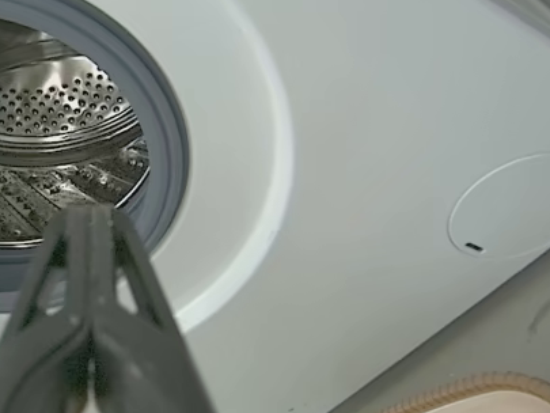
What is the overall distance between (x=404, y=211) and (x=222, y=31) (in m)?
0.218

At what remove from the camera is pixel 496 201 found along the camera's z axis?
59.6 centimetres

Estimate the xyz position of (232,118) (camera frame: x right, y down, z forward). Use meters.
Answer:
(-0.032, -0.065, 0.509)

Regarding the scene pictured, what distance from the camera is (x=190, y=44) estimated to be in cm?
46.2

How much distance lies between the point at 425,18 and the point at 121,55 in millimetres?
196

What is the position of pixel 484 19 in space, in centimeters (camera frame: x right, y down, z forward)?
(12.8, -12.0, 47.8)

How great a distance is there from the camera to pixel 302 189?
54.5 cm

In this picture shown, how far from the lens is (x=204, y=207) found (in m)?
0.559

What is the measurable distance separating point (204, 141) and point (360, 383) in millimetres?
348

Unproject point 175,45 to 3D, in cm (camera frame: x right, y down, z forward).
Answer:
(-6.7, -11.1, 46.0)

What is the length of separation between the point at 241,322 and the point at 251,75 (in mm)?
254

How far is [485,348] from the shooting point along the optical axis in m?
0.697

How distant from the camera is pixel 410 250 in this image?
61.6cm

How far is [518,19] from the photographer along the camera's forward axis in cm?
48.7

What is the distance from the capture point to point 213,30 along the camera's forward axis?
0.458 meters

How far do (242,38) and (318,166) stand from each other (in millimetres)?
119

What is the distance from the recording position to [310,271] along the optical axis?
61.0 centimetres
